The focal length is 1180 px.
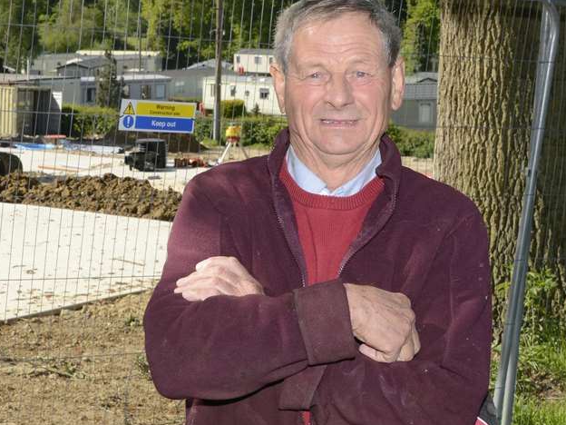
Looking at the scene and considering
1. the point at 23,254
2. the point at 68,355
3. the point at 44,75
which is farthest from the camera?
the point at 23,254

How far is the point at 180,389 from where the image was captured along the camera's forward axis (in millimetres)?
2048

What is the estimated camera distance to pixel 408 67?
730cm

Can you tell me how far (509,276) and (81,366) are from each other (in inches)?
108

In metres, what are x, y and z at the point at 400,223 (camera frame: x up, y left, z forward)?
(-0.02, -0.22, 2.25)

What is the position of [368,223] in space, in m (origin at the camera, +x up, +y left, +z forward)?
(-0.02, -0.16, 2.24)

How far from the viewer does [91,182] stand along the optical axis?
58.6ft

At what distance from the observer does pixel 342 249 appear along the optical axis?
232cm

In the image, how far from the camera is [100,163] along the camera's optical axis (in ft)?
24.9

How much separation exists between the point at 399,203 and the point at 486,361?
1.10 feet

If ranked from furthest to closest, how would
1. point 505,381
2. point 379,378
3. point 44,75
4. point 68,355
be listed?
1. point 68,355
2. point 505,381
3. point 44,75
4. point 379,378

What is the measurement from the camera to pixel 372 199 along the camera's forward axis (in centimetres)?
234

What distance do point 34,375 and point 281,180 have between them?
5.04 metres

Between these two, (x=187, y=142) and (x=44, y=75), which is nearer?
(x=44, y=75)

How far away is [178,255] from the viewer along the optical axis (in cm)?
223

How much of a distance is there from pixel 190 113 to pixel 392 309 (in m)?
3.24

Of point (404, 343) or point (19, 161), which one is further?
point (19, 161)

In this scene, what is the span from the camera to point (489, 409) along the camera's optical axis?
2389 millimetres

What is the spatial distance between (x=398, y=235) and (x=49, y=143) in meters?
3.59

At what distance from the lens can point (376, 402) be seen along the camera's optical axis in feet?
6.76

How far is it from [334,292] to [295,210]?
372mm

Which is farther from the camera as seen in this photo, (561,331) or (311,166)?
(561,331)

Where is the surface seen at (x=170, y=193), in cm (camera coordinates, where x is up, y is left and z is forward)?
(28, 169, 1773)
